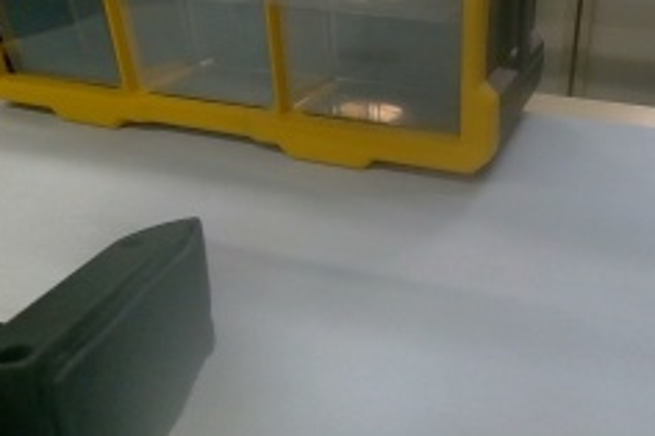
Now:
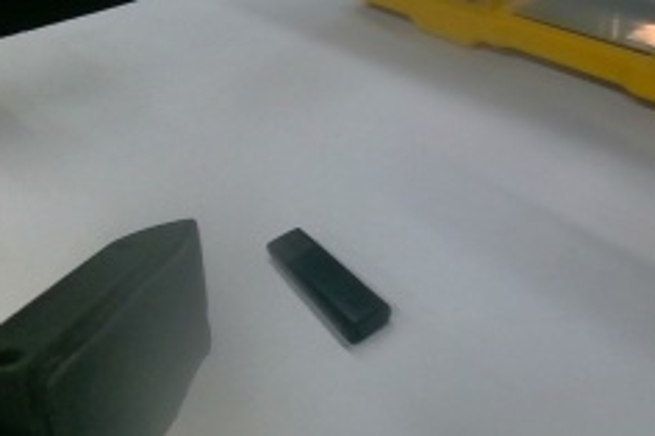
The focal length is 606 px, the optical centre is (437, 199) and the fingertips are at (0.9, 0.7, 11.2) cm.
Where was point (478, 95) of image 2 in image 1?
[123, 163]
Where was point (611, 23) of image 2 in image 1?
[231, 89]
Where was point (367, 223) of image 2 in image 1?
[0, 276]
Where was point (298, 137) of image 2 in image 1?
out of view
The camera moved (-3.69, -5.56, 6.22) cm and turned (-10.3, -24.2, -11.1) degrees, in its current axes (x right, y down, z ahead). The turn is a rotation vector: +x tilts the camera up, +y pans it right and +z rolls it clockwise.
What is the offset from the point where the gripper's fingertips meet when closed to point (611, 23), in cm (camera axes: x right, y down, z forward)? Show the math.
In image 1: (231, 89)
Lens distortion: small
Corrected for the turn = (231, 89) rotated by (10.3, 24.2, 11.1) degrees = (526, -36)
Shift in x = 526 - 611 = -85 px
Pixels from centre = 526 - 437 = 89 px
Depth = (focal length * move right - pixels from centre * move ahead) / shift = (606 * (-3.69) - 89 * 6.22) / (-85) = (-2236.14 - 553.58) / (-85) = -2789.72 / (-85) = 32.8 cm
Right of the camera = (x - centre x) * depth / focal length = (611 - 437) * 32.8 / 606 = 9.4 cm
Down from the camera = (y - centre y) * depth / focal length = (23 - 199) * 32.8 / 606 = -9.5 cm
From the fingertips = (right, down, depth) - fingertips = (9.4, -9.5, 32.8) - (0.9, 0.7, 11.2) = (8.5, -10.2, 21.6) cm
Is that point where the fingertips would close? no
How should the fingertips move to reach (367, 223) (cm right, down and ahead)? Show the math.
In image 1: (0, 276)
Lens distortion: small
Corrected for the turn = (0, 276) rotated by (10.3, 24.2, 11.1) degrees = (315, 113)
Shift in y = 113 - 223 = -110 px
Pixels from centre = 113 - 199 = -86 px
Depth = (focal length * move down - pixels from centre * move ahead) / shift = (606 * (-5.56) - (-86) * 6.22) / (-110) = (-3369.36 - (-534.92)) / (-110) = -2834.44 / (-110) = 25.8 cm
Right of the camera = (x - centre x) * depth / focal length = (367 - 437) * 25.8 / 606 = -3.0 cm
Down from the camera = (y - centre y) * depth / focal length = (223 - 199) * 25.8 / 606 = 1.0 cm
From the fingertips = (right, down, depth) - fingertips = (-3.0, 1.0, 25.8) - (0.9, 0.7, 11.2) = (-3.9, 0.3, 14.6) cm
Is that point where the fingertips would close? no
